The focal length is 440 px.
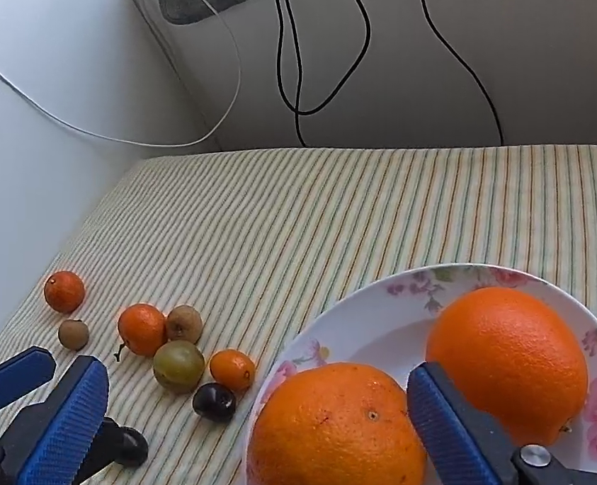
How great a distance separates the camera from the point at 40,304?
0.389 metres

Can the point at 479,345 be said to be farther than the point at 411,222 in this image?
No

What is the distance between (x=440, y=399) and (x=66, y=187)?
0.475m

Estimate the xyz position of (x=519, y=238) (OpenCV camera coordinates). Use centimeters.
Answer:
(13.9, -0.3, 24.9)

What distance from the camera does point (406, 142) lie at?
49.6cm

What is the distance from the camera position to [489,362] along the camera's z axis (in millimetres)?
145

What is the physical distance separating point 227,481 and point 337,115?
1.339ft

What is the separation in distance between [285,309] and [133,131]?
1.214 feet

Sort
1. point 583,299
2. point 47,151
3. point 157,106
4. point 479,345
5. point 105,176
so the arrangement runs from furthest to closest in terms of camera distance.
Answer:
point 157,106 → point 105,176 → point 47,151 → point 583,299 → point 479,345

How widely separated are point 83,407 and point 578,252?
0.858 feet

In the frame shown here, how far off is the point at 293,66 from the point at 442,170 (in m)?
0.239

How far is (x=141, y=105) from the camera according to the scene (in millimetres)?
531

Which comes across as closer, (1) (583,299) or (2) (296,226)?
(1) (583,299)

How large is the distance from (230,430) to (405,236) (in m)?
0.164

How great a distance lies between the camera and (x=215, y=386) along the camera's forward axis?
228mm

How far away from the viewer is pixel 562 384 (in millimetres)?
132

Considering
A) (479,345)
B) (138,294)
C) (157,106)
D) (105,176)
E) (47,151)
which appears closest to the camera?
(479,345)

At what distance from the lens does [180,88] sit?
1.929 ft

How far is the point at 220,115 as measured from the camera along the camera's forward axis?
1.937ft

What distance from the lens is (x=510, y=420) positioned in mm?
136

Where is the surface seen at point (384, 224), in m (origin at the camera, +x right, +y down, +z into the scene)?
(0.060, -0.013, 0.298)

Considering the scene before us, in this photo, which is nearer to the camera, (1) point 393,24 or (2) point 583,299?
(2) point 583,299

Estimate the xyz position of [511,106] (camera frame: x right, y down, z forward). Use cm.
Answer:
(23.1, -14.4, 41.3)
